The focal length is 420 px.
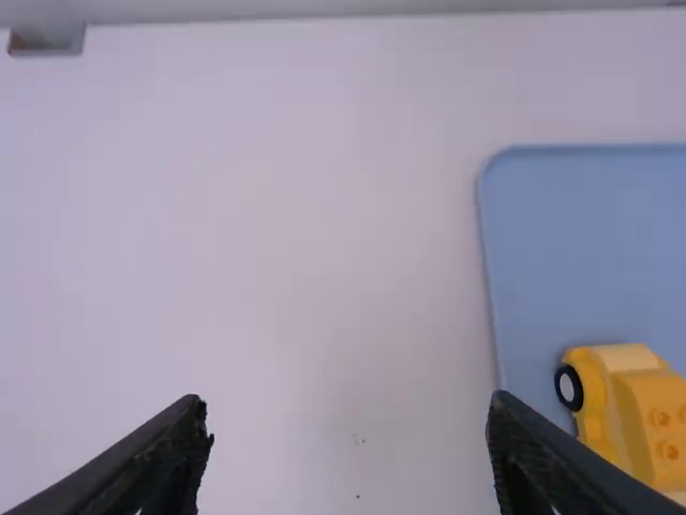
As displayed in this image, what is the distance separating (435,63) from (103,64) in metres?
0.288

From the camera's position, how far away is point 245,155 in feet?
1.100

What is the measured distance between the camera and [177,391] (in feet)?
0.935

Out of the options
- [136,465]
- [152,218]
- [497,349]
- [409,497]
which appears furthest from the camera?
[152,218]

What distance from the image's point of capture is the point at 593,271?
0.301 meters

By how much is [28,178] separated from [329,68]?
260 millimetres

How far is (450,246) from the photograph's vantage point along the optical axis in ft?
1.026

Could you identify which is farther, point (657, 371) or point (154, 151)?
point (154, 151)

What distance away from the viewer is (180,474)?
0.082 metres

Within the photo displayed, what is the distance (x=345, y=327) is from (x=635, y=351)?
0.590ft

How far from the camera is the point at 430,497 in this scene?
26.6cm

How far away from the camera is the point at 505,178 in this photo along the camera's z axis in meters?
0.321

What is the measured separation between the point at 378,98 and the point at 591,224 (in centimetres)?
19.3

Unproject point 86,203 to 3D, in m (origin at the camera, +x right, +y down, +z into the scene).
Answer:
(-0.201, -0.046, 0.325)

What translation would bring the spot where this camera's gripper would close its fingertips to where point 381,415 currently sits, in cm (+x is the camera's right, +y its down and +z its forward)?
(2.4, 6.7, 18.5)

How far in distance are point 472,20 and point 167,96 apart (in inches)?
10.82

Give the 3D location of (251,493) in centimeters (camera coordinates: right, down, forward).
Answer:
(-6.0, 14.8, 26.8)

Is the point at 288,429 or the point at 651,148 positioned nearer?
the point at 288,429

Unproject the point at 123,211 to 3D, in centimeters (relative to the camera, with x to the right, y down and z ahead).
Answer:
(-17.0, -3.9, 32.2)

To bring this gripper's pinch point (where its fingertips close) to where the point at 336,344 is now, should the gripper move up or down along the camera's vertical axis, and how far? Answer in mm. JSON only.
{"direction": "down", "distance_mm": 22}

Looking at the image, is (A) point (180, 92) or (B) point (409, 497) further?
(A) point (180, 92)

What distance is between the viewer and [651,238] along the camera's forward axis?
0.308 m

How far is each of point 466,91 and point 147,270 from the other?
0.960 feet

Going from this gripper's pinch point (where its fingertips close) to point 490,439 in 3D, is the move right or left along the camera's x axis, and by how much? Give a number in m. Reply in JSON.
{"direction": "right", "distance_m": 0.032}

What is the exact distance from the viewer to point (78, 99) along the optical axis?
0.352 meters

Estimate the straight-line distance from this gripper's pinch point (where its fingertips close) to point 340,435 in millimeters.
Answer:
198

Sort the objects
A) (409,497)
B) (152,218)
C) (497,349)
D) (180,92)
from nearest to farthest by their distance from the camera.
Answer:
(409,497) < (497,349) < (152,218) < (180,92)
